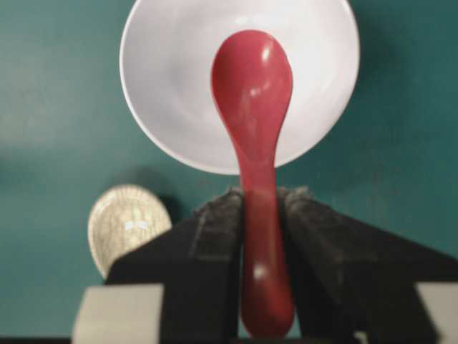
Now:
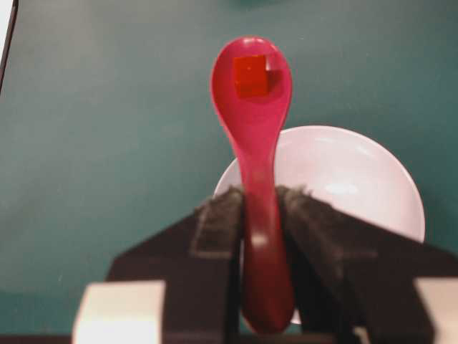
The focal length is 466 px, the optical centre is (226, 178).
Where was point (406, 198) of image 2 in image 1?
[342, 29]
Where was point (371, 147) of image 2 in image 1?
out of view
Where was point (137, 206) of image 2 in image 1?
[43, 36]
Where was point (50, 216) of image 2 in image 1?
out of view
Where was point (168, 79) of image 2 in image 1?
out of view
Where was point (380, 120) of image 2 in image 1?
out of view
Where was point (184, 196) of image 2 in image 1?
[98, 24]
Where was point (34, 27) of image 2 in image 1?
out of view
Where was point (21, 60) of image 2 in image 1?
out of view
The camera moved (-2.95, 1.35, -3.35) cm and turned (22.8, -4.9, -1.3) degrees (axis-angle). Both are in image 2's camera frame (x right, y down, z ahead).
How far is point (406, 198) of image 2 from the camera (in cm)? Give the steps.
Same point in image 1: (342, 29)
Lens distortion: small
Without the rotation = (342, 29) rotated by (-22.8, 4.9, 1.3) degrees = (381, 221)
Disparity in x = 381 − 406 = -25 px
Pixels from centre = 381 − 226 = 155 px
Depth = (focal length × move right − pixels from centre × move ahead) / disparity = (466 × (-2.95) − 155 × (-3.35)) / (-25) = (-1374.7 − (-519.25)) / (-25) = -855.45 / (-25) = 34.2 cm
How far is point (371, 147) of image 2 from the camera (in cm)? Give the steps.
Same point in image 1: out of view, so can't triangulate
Depth by eye ≈ 35.3 cm
